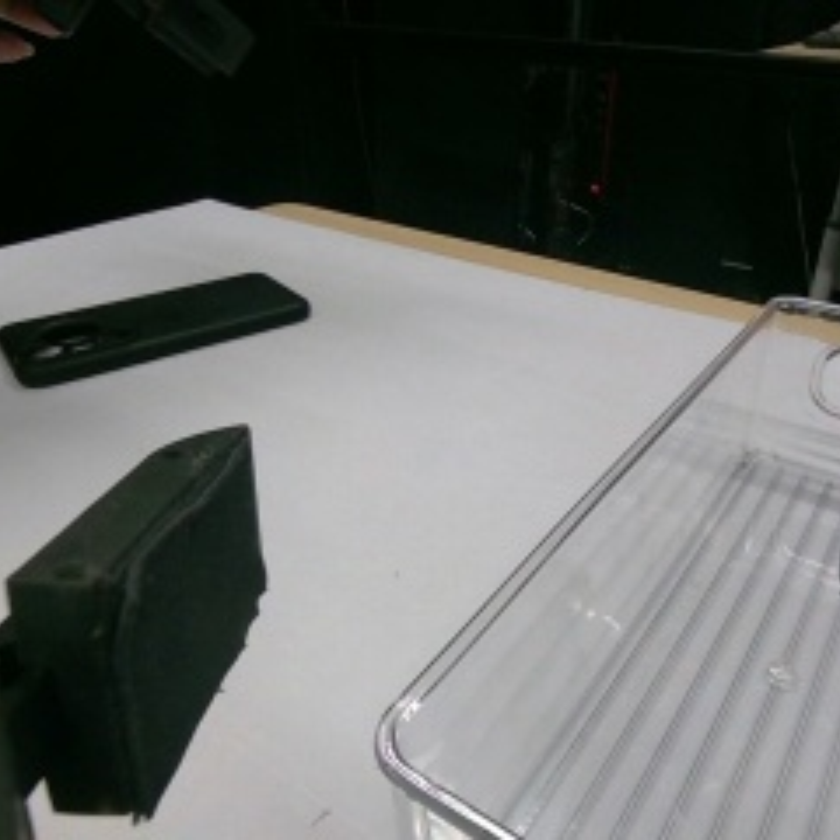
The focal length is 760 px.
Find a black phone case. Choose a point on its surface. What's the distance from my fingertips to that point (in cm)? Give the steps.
Where the fingertips would meet: at (545, 463), depth ~ 11.2 cm
Black phone case: at (71, 344), depth ~ 40.6 cm
Ahead = object depth - fingertip depth = 40.6 - 11.2 = 29.4 cm
Right of the fingertips ~ -23.0 cm
Down from the fingertips ~ -4.6 cm
Straight-line distance = sqrt(ahead**2 + right**2 + down**2) = sqrt(29.4**2 + (-23.0)**2 + (-4.6)**2) = 37.6 cm
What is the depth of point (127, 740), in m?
0.066
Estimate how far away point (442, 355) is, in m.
0.424
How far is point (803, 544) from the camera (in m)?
0.283
